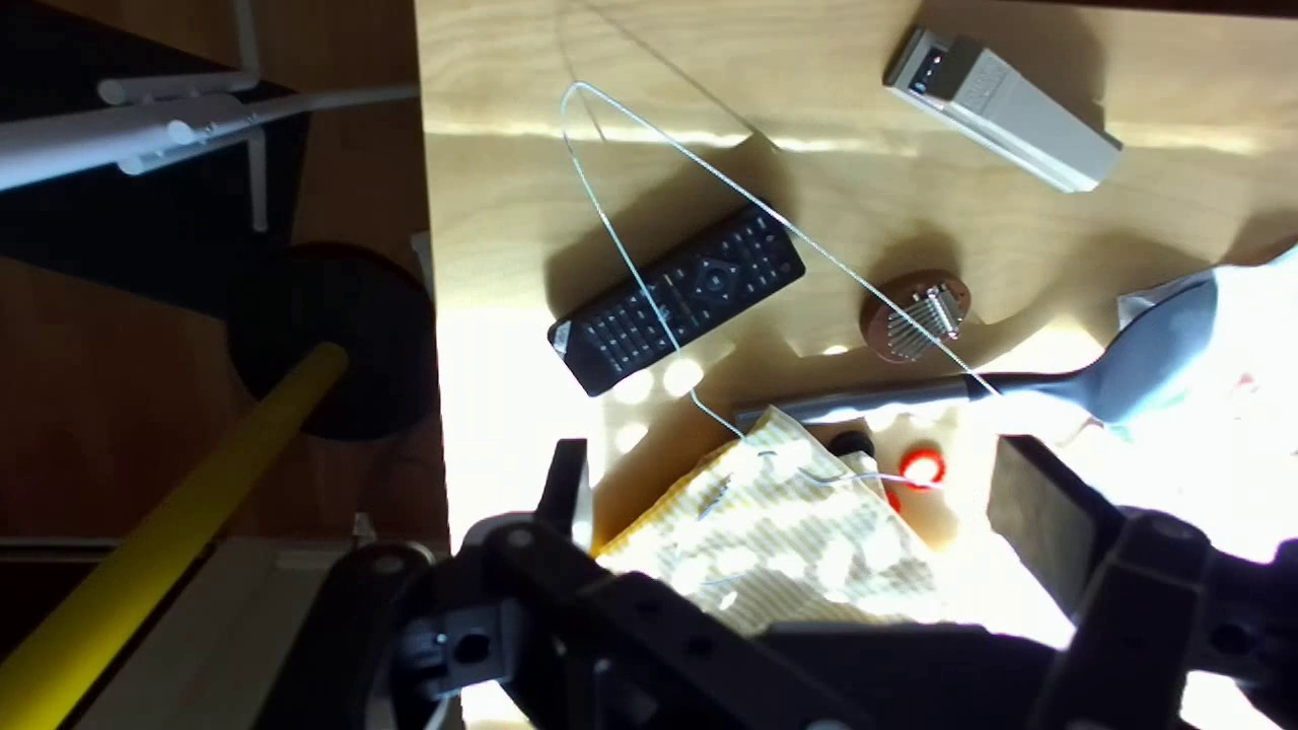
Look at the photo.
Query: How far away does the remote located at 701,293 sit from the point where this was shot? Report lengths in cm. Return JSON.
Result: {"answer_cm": 45.7}
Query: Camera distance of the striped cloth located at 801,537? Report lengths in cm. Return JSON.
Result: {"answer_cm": 52.0}
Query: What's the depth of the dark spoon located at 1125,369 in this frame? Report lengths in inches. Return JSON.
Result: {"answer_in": 18.3}
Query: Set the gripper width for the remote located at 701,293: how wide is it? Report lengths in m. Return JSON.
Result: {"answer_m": 0.055}
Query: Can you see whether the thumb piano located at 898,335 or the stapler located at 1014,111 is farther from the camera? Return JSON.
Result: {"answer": "thumb piano"}
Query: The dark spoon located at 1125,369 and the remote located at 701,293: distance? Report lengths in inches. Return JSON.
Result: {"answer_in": 10.6}
